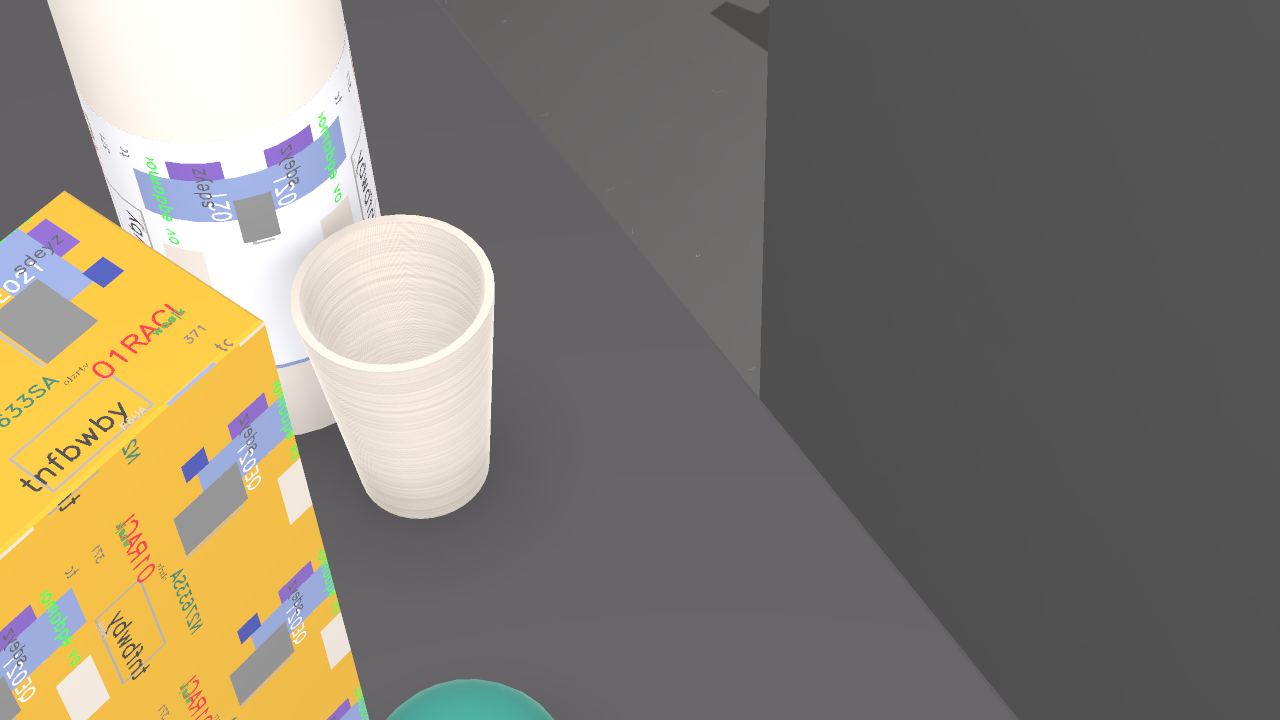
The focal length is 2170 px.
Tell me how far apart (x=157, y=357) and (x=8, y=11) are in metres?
0.555

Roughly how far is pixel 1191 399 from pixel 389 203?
0.524 m

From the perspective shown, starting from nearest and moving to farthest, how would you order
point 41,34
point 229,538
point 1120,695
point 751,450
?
point 229,538 < point 751,450 < point 41,34 < point 1120,695

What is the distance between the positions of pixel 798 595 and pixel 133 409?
0.362 m

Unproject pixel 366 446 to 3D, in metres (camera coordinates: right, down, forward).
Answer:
(-0.092, 0.029, 0.731)

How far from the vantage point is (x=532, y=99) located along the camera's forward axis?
207.6 cm

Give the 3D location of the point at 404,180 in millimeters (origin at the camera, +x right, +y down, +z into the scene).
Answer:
(-94, -72, 869)

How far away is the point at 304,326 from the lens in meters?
0.697

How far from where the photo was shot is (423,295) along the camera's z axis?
2.454 ft

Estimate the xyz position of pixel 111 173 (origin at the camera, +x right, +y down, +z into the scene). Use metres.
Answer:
(-0.171, -0.060, 0.704)

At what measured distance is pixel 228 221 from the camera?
0.699 m

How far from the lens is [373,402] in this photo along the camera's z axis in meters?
0.702

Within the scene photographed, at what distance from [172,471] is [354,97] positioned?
29.7 centimetres

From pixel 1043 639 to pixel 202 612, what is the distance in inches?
43.28

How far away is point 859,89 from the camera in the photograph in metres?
1.380

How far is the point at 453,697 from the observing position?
653 mm

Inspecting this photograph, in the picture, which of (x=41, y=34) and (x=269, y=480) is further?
(x=41, y=34)

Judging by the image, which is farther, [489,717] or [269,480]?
[489,717]

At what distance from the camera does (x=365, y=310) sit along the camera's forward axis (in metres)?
0.747

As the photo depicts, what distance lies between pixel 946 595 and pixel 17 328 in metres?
1.245

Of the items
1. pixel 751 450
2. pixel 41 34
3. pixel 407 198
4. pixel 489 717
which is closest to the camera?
pixel 489 717

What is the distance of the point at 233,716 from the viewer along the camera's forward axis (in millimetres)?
509
